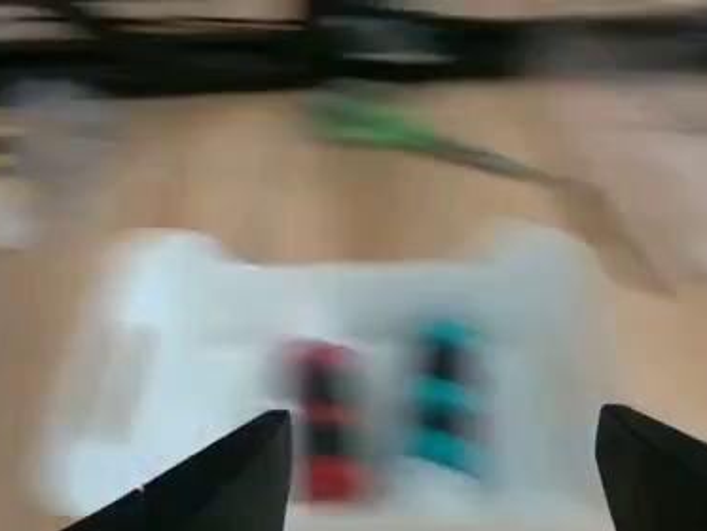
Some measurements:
Depth-wise, along the approach, the white bin at (347, 361) lies in front of the fingers by 0.20 m.
The side-to-side move that centers the gripper on the white bin at (347, 361) is 0.04 m left.
